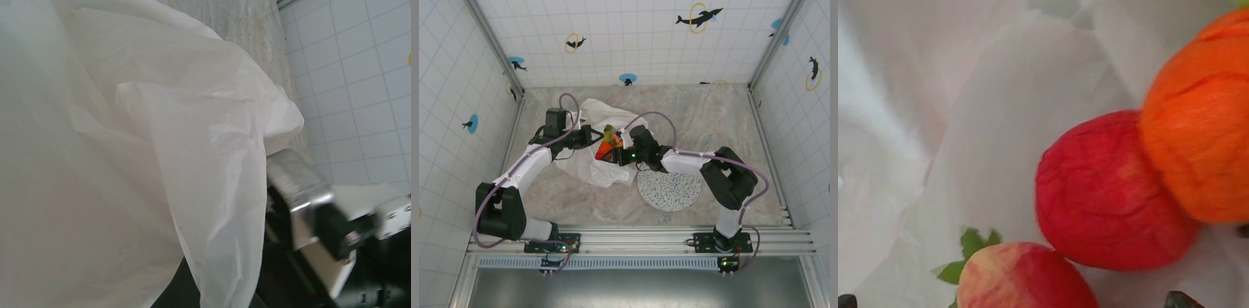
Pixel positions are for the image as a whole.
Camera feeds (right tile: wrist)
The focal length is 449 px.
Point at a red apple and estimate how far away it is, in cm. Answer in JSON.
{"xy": [1113, 191], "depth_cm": 14.7}
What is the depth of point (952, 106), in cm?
32.1
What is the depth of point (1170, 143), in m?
0.128
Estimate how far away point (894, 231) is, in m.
0.318
